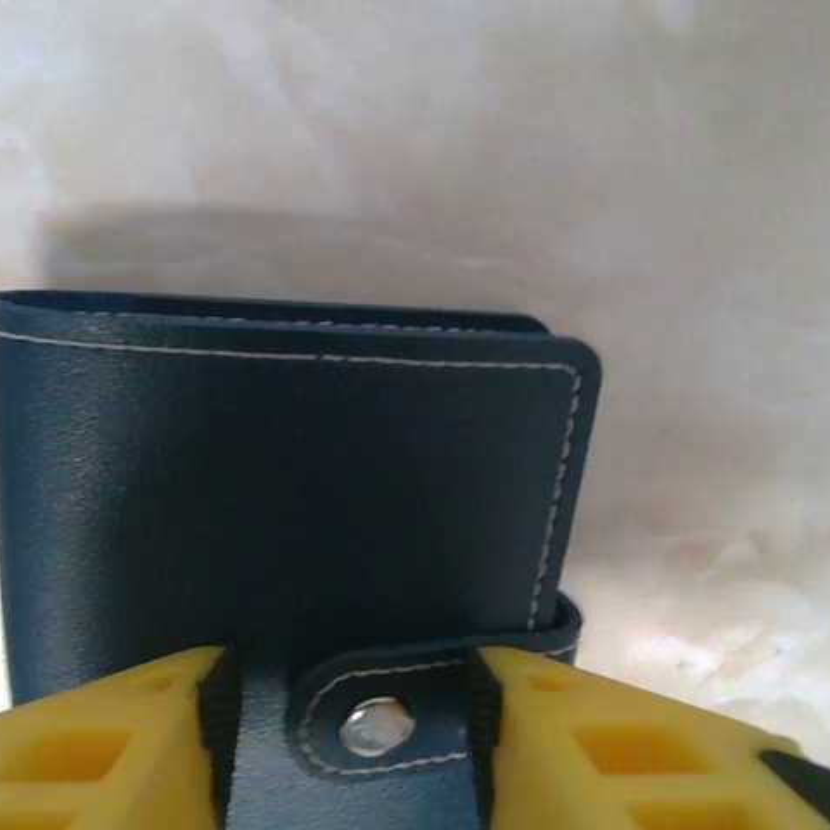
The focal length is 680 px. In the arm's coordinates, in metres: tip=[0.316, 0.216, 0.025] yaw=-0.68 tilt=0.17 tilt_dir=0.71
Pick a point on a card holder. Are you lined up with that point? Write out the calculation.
Card holder: pixel (280, 485)
Going straight down, the gripper lands at: (352, 679)
Gap right in the picture: about -0.009 m
Gap up in the picture: about 0.029 m
Picture right, in the arm's axes = (cos(yaw), sin(yaw)) = (cos(-0.68), sin(-0.68)) = (0.778, -0.629)
Picture up, in the arm's axes = (-sin(yaw), cos(yaw)) = (0.629, 0.778)
Move = gap right * picture right + gap up * picture up = -0.009 * (0.778, -0.629) + 0.029 * (0.629, 0.778) = (0.011, 0.028) m
New position = tip + move = (0.316, 0.216) + (0.011, 0.028) = (0.327, 0.244) m
Length of the move = sqrt(0.011^2 + 0.028^2) = 0.030 m
Lined up (within 0.02 m)? 0.030 >= 0.02, so no
